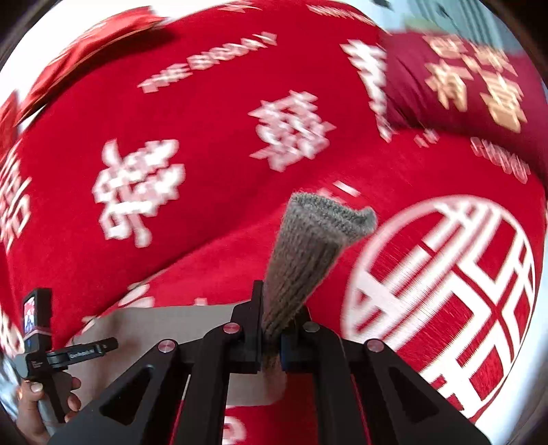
Operator: Work out how far the point at [248, 111] is from the camera's viewpoint. [mm] Number only.
Robot: 326
Operator: Quick one: depth of the red cover located at [206, 212]? [mm] Number only.
Robot: 354
Operator: Seen from the camera, which is farther off, the big round emblem located at [442, 294] or the point at [284, 177]?
Robot: point at [284, 177]
